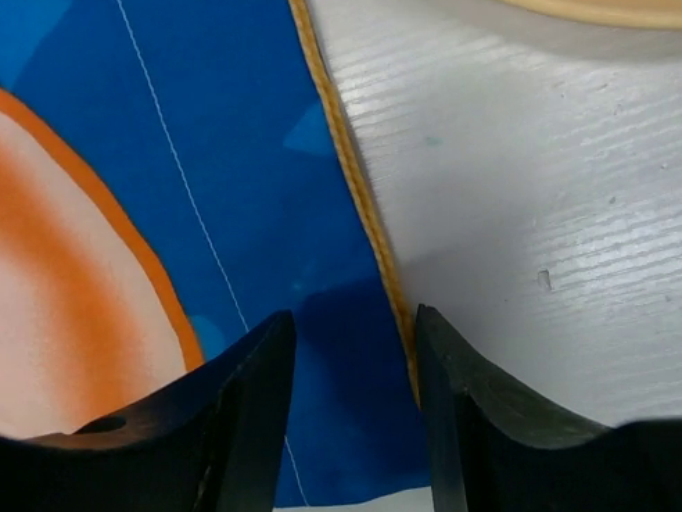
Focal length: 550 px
the point at (117,310) vs the point at (291,330) farther: the point at (117,310)
the point at (130,391) depth (from camera): 18 cm
the point at (372,214)-the point at (58,303) closer to camera: the point at (372,214)
distance between the point at (372,214) and the point at (291,330): 4 cm
the point at (643,21) depth: 11 cm
